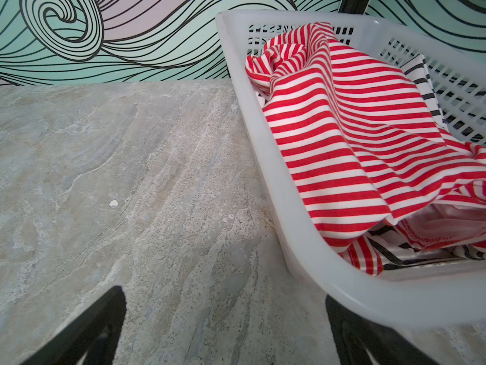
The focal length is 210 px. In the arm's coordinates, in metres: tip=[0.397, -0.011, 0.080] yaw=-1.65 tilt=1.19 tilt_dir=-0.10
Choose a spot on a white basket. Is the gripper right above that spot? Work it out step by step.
White basket: at (430, 295)
Going straight down, the gripper lands at: (215, 325)
Error right in the image: about 0.069 m
Error up in the image: about -0.008 m (measured parallel to the ground, though from here the point appears above the landing spot)
Image right, in the arm's axes = (cos(yaw), sin(yaw)) = (cos(-1.65), sin(-1.65)) = (-0.079, -0.997)
Image up, in the arm's axes = (-sin(yaw), cos(yaw)) = (0.997, -0.079)
Move = error right * image right + error up * image up = 0.069 * (-0.079, -0.997) + (-0.008) * (0.997, -0.079) = (-0.013, -0.068) m
Goal = tip + move = (0.397, -0.011) + (-0.013, -0.068) = (0.384, -0.079) m
Length of the move = sqrt((-0.013)^2 + (-0.068)^2) = 0.069 m
Lined up (within 0.02 m)? 0.069 >= 0.02, so no
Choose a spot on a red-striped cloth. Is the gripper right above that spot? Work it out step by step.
Red-striped cloth: at (373, 162)
Going straight down, the gripper lands at: (215, 325)
Error right in the image: about 0.125 m
Error up in the image: about 0.095 m
Image right, in the arm's axes = (cos(yaw), sin(yaw)) = (cos(-1.65), sin(-1.65)) = (-0.079, -0.997)
Image up, in the arm's axes = (-sin(yaw), cos(yaw)) = (0.997, -0.079)
Move = error right * image right + error up * image up = 0.125 * (-0.079, -0.997) + 0.095 * (0.997, -0.079) = (0.085, -0.132) m
Goal = tip + move = (0.397, -0.011) + (0.085, -0.132) = (0.482, -0.143) m
Length of the move = sqrt(0.085^2 + (-0.132)^2) = 0.157 m
Lined up (within 0.02 m)? 0.157 >= 0.02, so no
